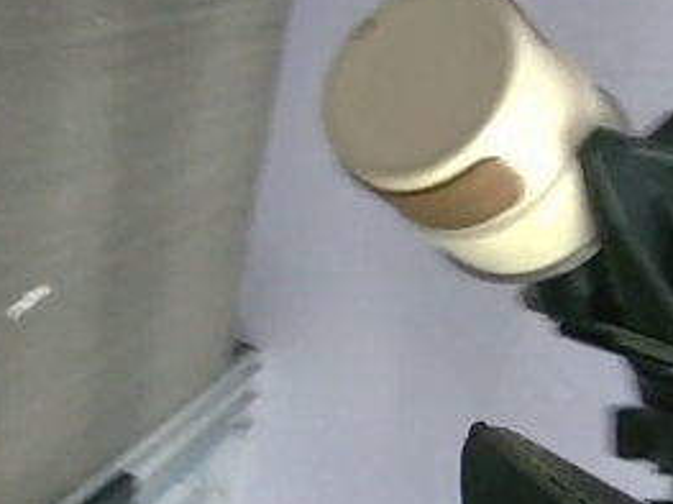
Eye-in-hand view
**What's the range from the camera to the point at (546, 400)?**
Approximately 78.4 cm

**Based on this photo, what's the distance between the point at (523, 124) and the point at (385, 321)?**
Approximately 53.0 cm

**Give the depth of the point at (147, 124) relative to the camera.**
Approximately 56.3 cm

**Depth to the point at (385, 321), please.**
Approximately 81.4 cm

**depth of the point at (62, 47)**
Approximately 46.4 cm

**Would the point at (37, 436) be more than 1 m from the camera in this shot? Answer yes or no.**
No

